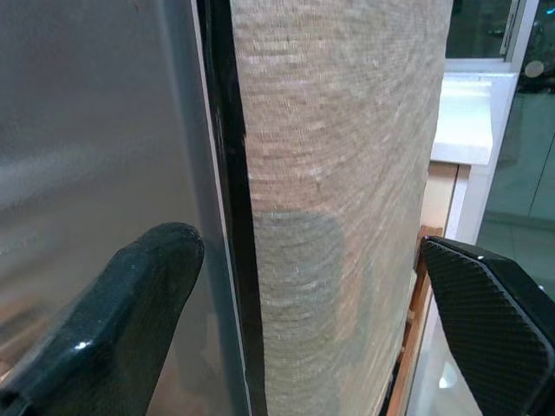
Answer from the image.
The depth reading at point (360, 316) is 18 centimetres.
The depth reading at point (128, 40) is 9 centimetres.
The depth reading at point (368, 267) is 18 centimetres.
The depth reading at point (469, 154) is 55 centimetres.
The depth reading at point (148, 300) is 7 centimetres.
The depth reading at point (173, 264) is 8 centimetres.
